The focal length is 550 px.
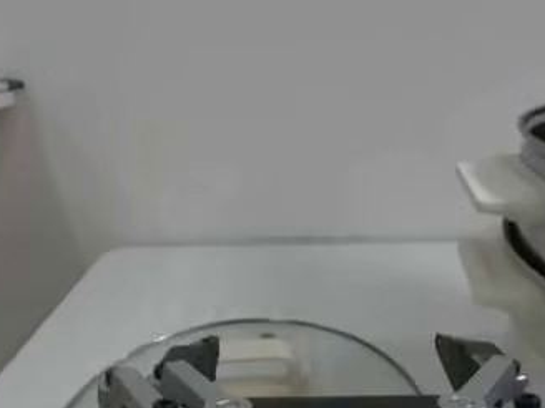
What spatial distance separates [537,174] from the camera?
0.992ft

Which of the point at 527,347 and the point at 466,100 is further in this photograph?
the point at 466,100

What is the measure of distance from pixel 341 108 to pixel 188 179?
21.4 centimetres

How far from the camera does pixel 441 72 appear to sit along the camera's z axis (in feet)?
2.082

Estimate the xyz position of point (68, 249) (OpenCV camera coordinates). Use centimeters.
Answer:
(-27.5, 6.2, 75.5)

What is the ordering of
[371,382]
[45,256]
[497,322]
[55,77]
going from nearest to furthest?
1. [371,382]
2. [497,322]
3. [55,77]
4. [45,256]

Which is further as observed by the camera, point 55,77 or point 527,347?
point 55,77

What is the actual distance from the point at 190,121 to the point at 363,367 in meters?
0.374

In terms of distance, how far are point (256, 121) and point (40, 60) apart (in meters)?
0.270

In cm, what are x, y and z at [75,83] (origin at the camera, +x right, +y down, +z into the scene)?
(-23.9, -14.6, 68.0)

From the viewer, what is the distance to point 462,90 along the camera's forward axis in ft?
2.099

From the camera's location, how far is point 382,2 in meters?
0.615

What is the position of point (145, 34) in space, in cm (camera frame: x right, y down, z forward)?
(-14.8, -19.9, 65.3)

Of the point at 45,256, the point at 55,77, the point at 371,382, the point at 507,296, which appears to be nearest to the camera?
the point at 507,296

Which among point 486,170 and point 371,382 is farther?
point 371,382

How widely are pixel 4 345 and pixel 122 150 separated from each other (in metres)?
0.362

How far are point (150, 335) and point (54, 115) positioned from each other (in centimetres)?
32.9

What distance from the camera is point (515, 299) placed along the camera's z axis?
306mm

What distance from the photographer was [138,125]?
0.691 meters

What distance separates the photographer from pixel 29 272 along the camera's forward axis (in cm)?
77.2

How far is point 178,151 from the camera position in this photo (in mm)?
697

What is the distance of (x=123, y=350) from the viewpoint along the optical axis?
1.655ft

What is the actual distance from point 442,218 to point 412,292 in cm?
15.5
